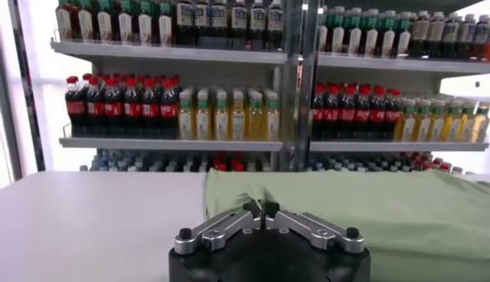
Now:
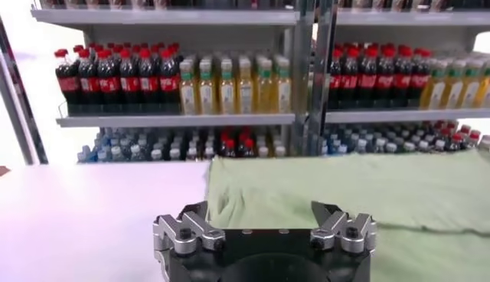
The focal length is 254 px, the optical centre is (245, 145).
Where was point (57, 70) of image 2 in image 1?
[67, 95]
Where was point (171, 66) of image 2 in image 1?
[171, 95]
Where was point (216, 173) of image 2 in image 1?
[211, 183]
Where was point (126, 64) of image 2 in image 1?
[131, 92]
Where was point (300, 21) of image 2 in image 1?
[287, 61]
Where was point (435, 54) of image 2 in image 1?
[405, 94]
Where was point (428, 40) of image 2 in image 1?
[400, 82]
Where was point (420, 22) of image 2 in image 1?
[390, 66]
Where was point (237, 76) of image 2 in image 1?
[231, 106]
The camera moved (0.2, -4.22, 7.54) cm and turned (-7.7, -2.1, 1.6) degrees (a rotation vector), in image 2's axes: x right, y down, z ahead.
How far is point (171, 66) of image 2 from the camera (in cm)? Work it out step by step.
In image 1: (171, 95)
Lens distortion: small
Without the rotation = (171, 95) rotated by (7.7, 2.1, -1.6) degrees = (177, 61)
Shift in x = 177 - 171 = 6 px, too small to triangulate
Estimated depth: about 90.3 cm
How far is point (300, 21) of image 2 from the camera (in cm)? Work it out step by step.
In image 1: (287, 61)
Lens distortion: small
Without the rotation = (287, 61) rotated by (7.7, 2.1, -1.6) degrees = (296, 19)
Shift in x = 296 - 300 = -4 px, too small to triangulate
Estimated depth: about 87.0 cm
